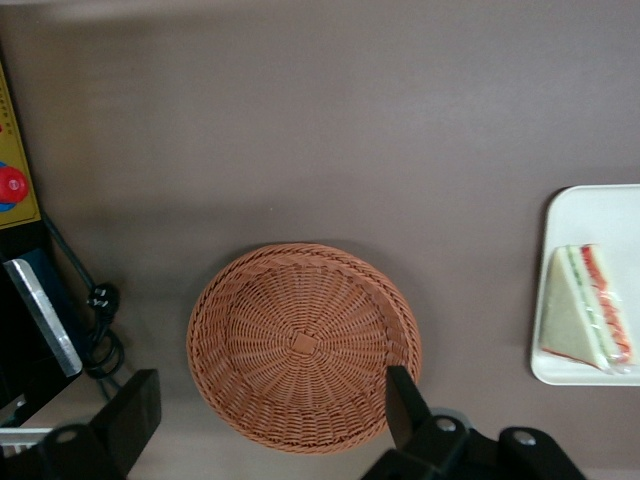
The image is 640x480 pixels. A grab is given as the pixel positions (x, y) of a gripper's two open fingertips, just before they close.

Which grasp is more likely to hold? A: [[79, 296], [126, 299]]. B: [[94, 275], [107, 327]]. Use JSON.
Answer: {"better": "B", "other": "blocked"}

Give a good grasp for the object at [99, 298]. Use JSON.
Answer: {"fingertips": [[97, 276], [107, 326]]}

